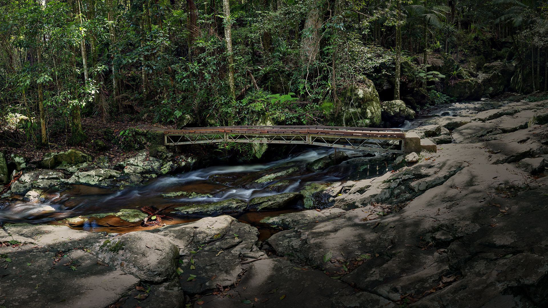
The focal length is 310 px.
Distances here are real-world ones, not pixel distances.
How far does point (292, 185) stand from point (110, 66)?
14.0 metres

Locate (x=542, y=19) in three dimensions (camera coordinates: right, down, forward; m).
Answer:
(19.83, -9.94, 22.89)

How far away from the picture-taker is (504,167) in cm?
725

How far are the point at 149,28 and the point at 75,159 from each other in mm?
8249

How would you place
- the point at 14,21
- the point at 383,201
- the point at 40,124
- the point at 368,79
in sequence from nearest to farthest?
the point at 383,201
the point at 14,21
the point at 40,124
the point at 368,79

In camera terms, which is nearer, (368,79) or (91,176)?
(91,176)

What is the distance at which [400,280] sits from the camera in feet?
15.0

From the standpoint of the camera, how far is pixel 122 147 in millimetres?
15000

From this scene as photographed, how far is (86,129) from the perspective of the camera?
607 inches

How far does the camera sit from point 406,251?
17.4 feet

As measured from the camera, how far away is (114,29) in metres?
17.5

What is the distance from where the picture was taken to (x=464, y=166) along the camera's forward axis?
8.06 meters

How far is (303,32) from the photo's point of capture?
15.9m

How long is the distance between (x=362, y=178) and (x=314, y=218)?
3.38 metres

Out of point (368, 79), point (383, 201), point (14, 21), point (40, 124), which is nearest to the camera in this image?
point (383, 201)

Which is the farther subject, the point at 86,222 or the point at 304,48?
the point at 304,48

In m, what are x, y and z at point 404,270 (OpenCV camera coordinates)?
(2.03, 1.82, 4.84)

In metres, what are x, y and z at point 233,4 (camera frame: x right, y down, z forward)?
(-2.96, -11.01, 22.73)

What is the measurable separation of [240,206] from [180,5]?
19287mm

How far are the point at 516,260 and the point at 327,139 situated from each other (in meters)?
9.92

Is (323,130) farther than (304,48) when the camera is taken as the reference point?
No

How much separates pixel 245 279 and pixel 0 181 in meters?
11.7

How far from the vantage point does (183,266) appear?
19.3 feet
